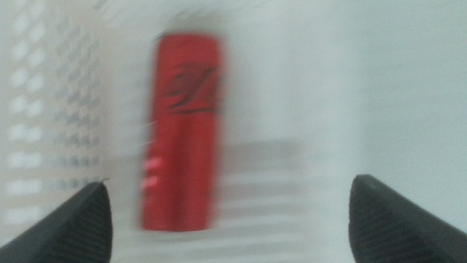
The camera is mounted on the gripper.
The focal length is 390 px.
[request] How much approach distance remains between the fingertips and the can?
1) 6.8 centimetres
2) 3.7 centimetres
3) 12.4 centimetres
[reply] 3) 12.4 centimetres
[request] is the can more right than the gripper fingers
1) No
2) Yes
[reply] 1) No
